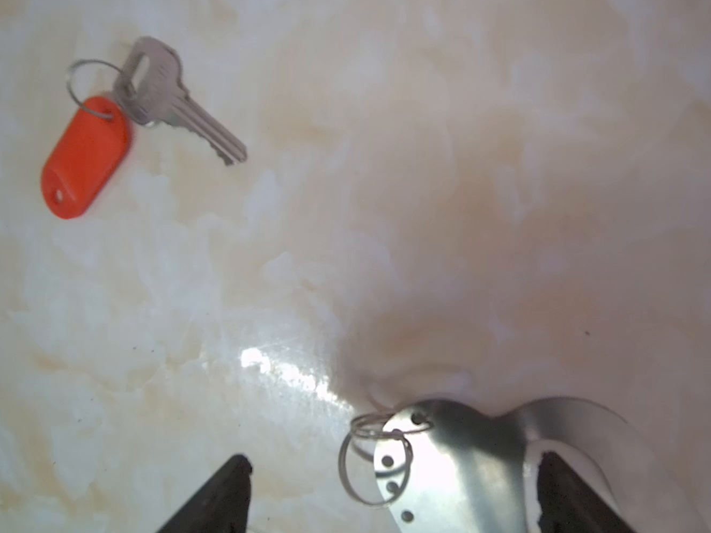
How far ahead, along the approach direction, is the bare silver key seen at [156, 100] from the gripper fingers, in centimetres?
~7.3 centimetres
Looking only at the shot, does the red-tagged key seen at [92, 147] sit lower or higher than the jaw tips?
Higher
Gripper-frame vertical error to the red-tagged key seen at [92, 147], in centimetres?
Up 6.6 centimetres
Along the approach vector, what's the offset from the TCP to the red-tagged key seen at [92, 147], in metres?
~0.072 metres
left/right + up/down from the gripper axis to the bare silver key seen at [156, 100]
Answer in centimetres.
Left 7.8 centimetres / up 8.0 centimetres
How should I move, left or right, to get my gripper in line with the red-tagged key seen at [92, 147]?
Left
